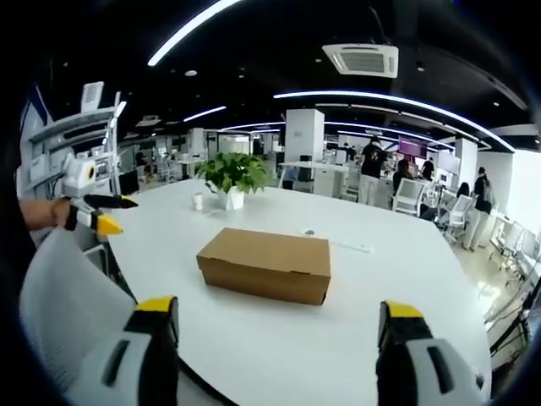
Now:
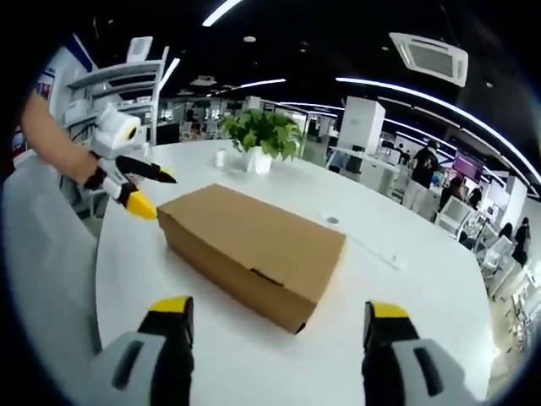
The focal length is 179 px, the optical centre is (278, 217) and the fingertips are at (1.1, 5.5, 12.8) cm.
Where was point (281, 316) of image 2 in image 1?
[307, 296]
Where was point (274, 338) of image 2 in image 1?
[304, 312]
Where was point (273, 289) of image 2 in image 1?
[303, 278]
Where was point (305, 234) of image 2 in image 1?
[305, 245]
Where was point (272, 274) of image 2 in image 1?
[300, 270]
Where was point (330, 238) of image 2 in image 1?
[318, 244]
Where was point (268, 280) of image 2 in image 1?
[299, 273]
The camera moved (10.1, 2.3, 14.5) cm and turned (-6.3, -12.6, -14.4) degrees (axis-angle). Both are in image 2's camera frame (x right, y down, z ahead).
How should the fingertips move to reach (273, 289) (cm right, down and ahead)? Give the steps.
In image 1: (303, 278)
Lens distortion: small
Without the rotation = (303, 278) rotated by (6.3, 12.6, 14.4) degrees = (329, 268)
Shift in x = 329 - 273 = 56 px
Pixels from centre = 329 - 278 = 51 px
Depth = (focal length * move right - pixels from centre * move ahead) / shift = (179 * 10.1 - 51 * 14.5) / 56 = (1807.9 - 739.5) / 56 = 1068.4 / 56 = 19.1 cm
Right of the camera ~ -0.5 cm
Down from the camera ~ 8.2 cm
From the fingertips = (right, down, depth) - fingertips = (-0.5, 8.2, 19.1) - (1.1, 5.5, 12.8) = (-1.6, 2.7, 6.3) cm
Would closing now pinch that exact spot? no
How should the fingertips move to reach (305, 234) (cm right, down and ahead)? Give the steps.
In image 1: (305, 245)
Lens distortion: small
Without the rotation = (305, 245) rotated by (6.3, 12.6, 14.4) degrees = (340, 237)
Shift in x = 340 - 305 = 35 px
Pixels from centre = 340 - 278 = 62 px
Depth = (focal length * move right - pixels from centre * move ahead) / shift = (179 * 10.1 - 62 * 14.5) / 35 = (1807.9 - 899) / 35 = 908.9 / 35 = 26.0 cm
Right of the camera = (x - centre x) * depth / focal length = (305 - 278) * 26.0 / 179 = 3.9 cm
Down from the camera = (y - centre y) * depth / focal length = (234 - 217) * 26.0 / 179 = 2.5 cm
From the fingertips = (right, down, depth) - fingertips = (3.9, 2.5, 26.0) - (1.1, 5.5, 12.8) = (2.8, -3.0, 13.2) cm
Would closing now pinch that exact spot? no
